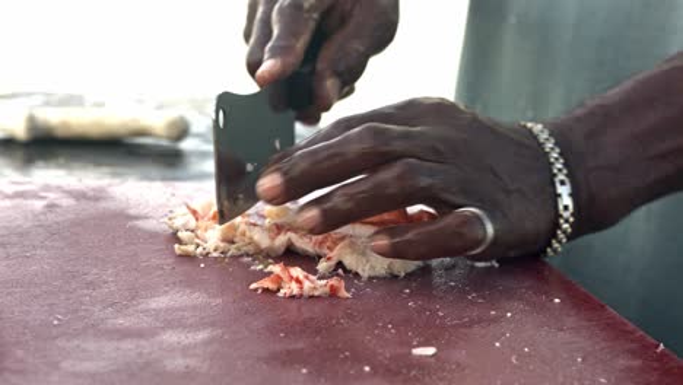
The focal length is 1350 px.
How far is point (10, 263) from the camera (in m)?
0.791
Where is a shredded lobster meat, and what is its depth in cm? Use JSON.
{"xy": [283, 236], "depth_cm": 83.6}
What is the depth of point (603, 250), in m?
0.955
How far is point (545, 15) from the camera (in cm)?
104.0
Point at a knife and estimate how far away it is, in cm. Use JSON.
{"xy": [257, 133], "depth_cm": 83.9}
